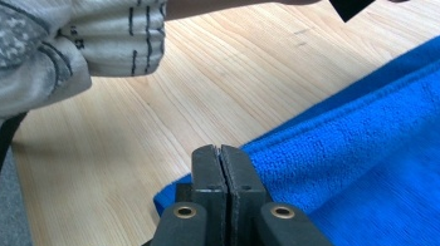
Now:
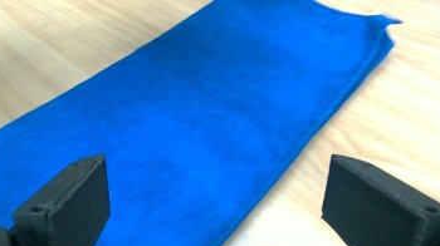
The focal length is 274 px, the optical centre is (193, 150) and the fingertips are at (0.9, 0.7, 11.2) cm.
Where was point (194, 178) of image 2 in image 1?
out of view
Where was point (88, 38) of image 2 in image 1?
[267, 96]
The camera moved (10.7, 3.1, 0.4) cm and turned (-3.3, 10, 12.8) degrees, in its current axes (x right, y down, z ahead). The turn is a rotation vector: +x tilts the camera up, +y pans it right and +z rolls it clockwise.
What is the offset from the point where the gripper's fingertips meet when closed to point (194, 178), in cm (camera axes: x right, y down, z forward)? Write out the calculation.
Same point in image 1: out of view, so can't triangulate
Depth ≈ 15.8 cm
Right of the camera = (x − centre x) × depth ÷ focal length = (194 − 193) × 15.8 ÷ 274 = 0.1 cm
Down from the camera = (y − centre y) × depth ÷ focal length = (178 − 150) × 15.8 ÷ 274 = 1.6 cm
Offset = (right, down, depth) − fingertips = (0.1, 1.6, 15.8) − (0.9, 0.7, 11.2) = (-0.8, 0.9, 4.6) cm
Is that point where the fingertips would close? no
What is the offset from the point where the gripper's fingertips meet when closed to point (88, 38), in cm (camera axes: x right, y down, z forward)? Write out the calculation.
Same point in image 1: (267, 96)
Lens distortion: small
Without the rotation = (267, 96) rotated by (3.3, -10, -12.8) degrees = (203, 72)
Disparity in x = 203 − 88 = 115 px
Pixels from centre = 203 − 193 = 10 px
Depth = (focal length × move right − pixels from centre × move ahead) ÷ disparity = (274 × 10.7 − 10 × 0.4) ÷ 115 = (2931.8 − 4) ÷ 115 = 2927.8 ÷ 115 = 25.5 cm
Right of the camera = (x − centre x) × depth ÷ focal length = (88 − 193) × 25.5 ÷ 274 = -9.8 cm
Down from the camera = (y − centre y) × depth ÷ focal length = (38 − 150) × 25.5 ÷ 274 = -10.4 cm
Offset = (right, down, depth) − fingertips = (-9.8, -10.4, 25.5) − (0.9, 0.7, 11.2) = (-10.7, -11.1, 14.3) cm
Is that point where the fingertips would close? no
